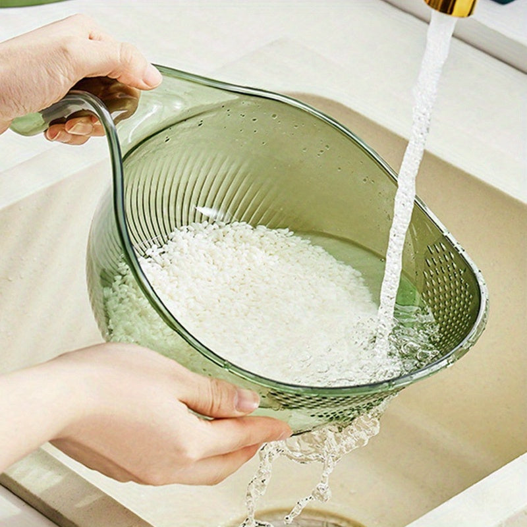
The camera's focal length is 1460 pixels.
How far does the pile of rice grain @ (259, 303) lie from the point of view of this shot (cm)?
78.8 cm from the camera.
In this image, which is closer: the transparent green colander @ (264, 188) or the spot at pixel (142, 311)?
The spot at pixel (142, 311) is in front.
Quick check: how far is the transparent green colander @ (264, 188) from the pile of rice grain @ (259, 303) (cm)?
It's about 10.3 cm.
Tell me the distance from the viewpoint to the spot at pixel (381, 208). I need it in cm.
That's 82.8 cm.
